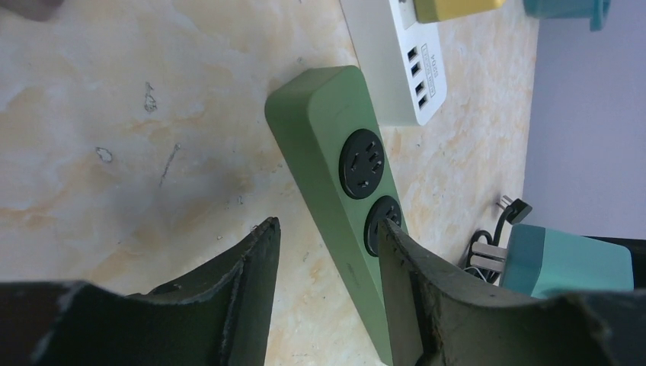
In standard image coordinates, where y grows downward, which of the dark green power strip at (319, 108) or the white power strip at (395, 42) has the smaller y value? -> the white power strip
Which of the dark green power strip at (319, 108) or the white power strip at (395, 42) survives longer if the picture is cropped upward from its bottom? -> the white power strip
